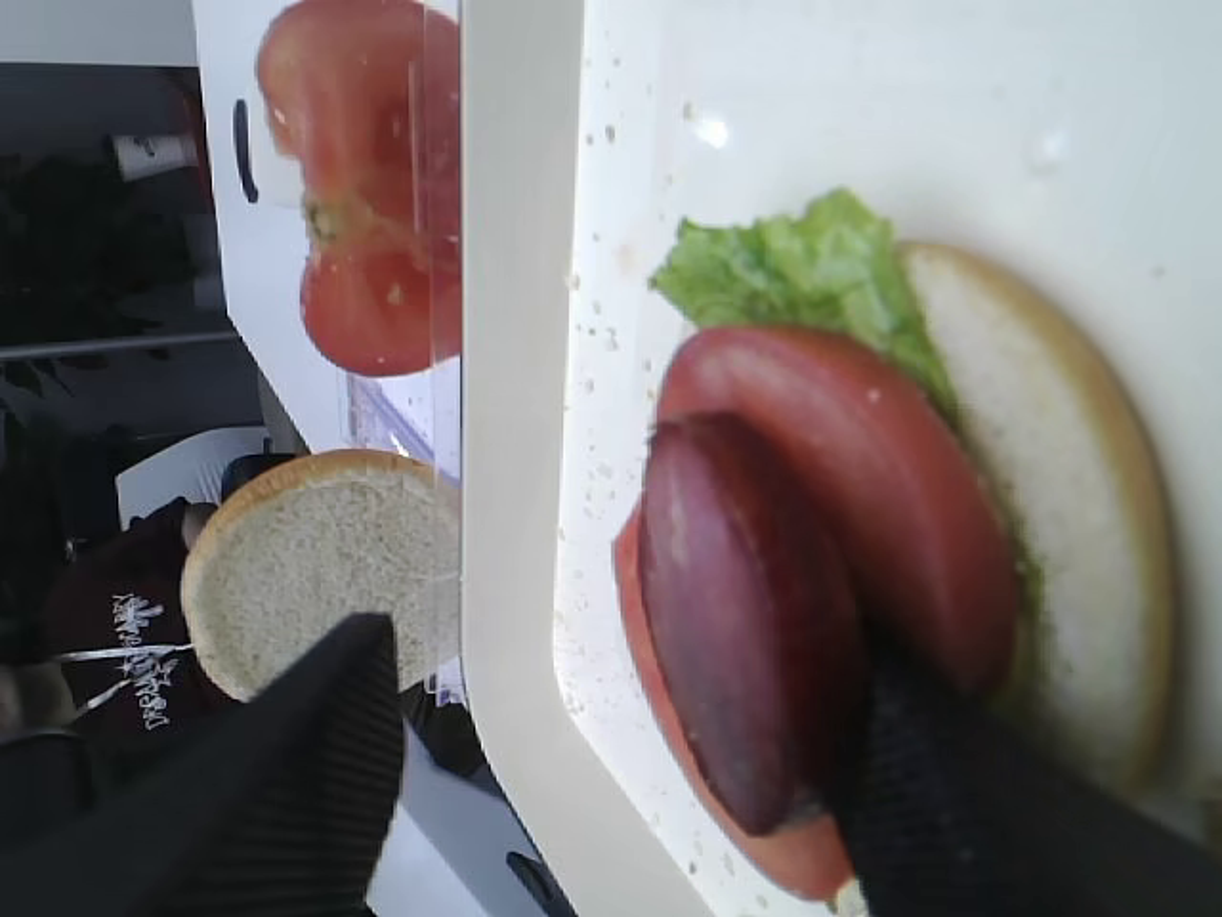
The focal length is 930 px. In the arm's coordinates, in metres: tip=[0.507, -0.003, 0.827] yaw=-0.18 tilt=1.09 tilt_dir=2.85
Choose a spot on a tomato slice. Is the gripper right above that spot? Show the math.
Tomato slice: at (900, 499)
Going straight down, the gripper lands at: (671, 671)
Gap right in the image ≈ 0.022 m
Gap up in the image ≈ 0.029 m
Image right, in the arm's axes = (cos(yaw), sin(yaw)) = (cos(-0.18), sin(-0.18)) = (0.984, -0.179)
Image up, in the arm's axes = (-sin(yaw), cos(yaw)) = (0.179, 0.984)
Move = gap right * image right + gap up * image up = 0.022 * (0.984, -0.179) + 0.029 * (0.179, 0.984) = (0.027, 0.025) m
Target = tip + move = (0.507, -0.003) + (0.027, 0.025) = (0.534, 0.022) m
Length of the move = sqrt(0.027^2 + 0.025^2) = 0.037 m
Lined up (within 0.02 m)? 0.037 >= 0.02, so no
